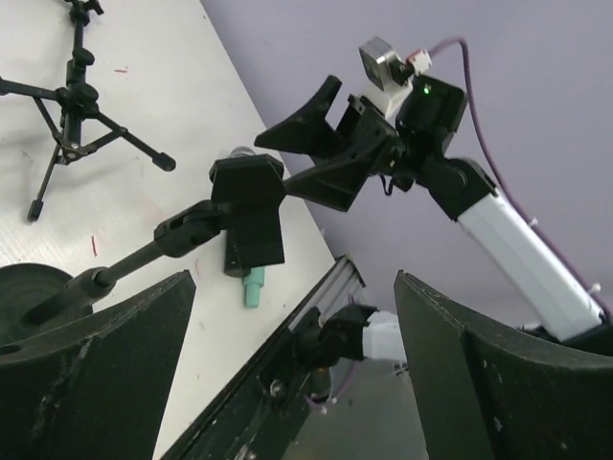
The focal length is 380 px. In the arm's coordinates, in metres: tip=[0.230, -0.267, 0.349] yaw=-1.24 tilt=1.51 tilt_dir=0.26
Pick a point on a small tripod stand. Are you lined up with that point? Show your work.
Small tripod stand: pixel (78, 98)
Spot straight below the gripper: (0, 394)
Gap right in the image ≈ -0.067 m (as if seen from straight overhead; perspective puts the point's pixel right of the landing spot)
Gap up in the image ≈ 0.255 m
Image right, in the arm's axes = (cos(yaw), sin(yaw)) = (cos(-1.24), sin(-1.24)) = (0.325, -0.946)
Image up, in the arm's axes = (-sin(yaw), cos(yaw)) = (0.946, 0.325)
Move = gap right * image right + gap up * image up = -0.067 * (0.325, -0.946) + 0.255 * (0.946, 0.325) = (0.219, 0.146) m
Goal = tip + move = (0.230, -0.267) + (0.219, 0.146) = (0.449, -0.121) m
Distance to move = sqrt(0.219^2 + 0.146^2) = 0.263 m
Lined up (within 0.02 m)? 0.263 >= 0.02, so no
